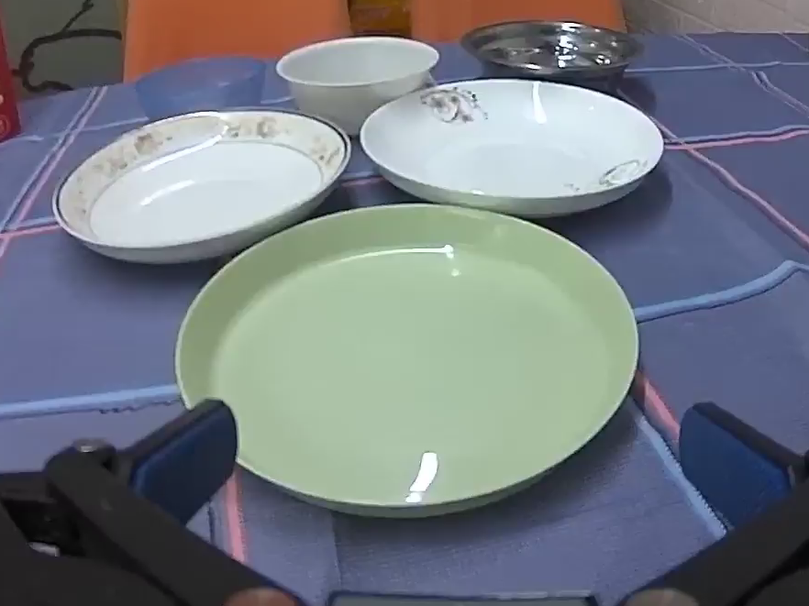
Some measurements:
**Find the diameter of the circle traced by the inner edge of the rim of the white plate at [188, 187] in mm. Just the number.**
165

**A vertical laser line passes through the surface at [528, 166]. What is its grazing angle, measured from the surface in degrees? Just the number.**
89

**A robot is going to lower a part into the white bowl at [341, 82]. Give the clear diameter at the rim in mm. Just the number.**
103

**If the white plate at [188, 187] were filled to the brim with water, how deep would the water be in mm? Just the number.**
25

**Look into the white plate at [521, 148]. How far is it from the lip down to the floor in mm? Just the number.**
26

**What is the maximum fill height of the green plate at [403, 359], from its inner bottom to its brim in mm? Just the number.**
16

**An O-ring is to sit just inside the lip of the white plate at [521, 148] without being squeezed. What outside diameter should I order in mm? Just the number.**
166

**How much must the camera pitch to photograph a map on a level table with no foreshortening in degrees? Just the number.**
53

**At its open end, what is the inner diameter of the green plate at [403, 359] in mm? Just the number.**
167

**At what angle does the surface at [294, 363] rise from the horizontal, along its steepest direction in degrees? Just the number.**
2

